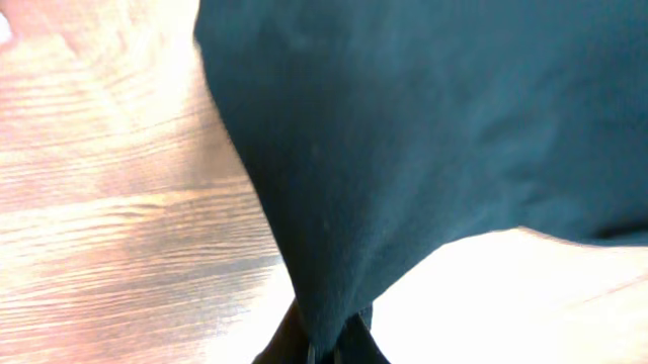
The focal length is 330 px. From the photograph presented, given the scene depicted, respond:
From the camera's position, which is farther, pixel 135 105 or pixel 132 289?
pixel 132 289

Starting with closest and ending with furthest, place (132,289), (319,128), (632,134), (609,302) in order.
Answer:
1. (319,128)
2. (132,289)
3. (632,134)
4. (609,302)

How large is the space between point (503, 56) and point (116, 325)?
1.324ft

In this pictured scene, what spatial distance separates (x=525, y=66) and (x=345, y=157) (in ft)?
0.595

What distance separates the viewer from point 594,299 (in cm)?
34.6

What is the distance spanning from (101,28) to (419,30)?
245mm

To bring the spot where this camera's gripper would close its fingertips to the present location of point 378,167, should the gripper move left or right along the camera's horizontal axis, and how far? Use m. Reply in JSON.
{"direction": "right", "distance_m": 0.043}

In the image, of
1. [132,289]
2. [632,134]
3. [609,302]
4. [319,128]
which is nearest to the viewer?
[319,128]

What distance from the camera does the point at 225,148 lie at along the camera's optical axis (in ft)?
0.886

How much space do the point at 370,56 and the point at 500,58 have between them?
0.117m

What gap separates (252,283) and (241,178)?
0.094 metres

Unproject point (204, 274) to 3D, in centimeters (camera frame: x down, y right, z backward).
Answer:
(7.9, -10.5, -28.3)

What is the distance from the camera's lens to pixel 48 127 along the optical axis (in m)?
0.248

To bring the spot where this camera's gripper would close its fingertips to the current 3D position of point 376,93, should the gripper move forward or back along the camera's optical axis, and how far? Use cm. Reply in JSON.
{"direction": "forward", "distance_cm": 16.6}

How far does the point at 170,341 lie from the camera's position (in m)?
0.287

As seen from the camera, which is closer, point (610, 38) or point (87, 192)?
point (87, 192)

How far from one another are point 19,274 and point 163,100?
0.181 m

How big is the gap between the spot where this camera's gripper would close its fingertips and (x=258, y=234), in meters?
0.198

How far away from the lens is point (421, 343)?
1.061 feet

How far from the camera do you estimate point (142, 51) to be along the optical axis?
0.821ft

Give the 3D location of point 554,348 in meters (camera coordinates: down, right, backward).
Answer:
(0.177, 0.244, -0.348)

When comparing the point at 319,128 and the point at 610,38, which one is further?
the point at 610,38

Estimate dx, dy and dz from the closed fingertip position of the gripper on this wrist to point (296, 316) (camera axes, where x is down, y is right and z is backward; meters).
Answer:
(-0.005, -0.006, 0.024)

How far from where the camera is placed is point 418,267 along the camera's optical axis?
0.311 metres

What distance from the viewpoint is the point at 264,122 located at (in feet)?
0.814

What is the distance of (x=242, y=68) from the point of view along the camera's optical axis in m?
0.250

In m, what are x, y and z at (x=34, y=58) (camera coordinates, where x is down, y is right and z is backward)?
(-0.092, -0.215, -0.241)
